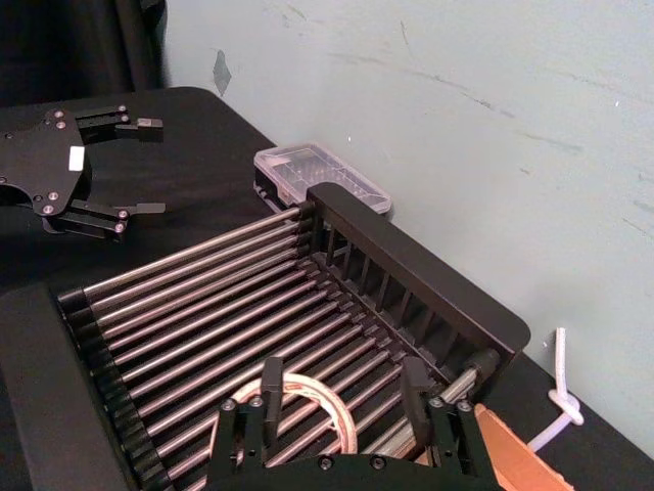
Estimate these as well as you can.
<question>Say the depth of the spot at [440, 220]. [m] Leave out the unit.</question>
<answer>0.398</answer>
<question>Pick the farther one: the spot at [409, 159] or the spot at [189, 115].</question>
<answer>spot at [189, 115]</answer>
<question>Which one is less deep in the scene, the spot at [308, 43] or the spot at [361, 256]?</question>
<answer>spot at [361, 256]</answer>
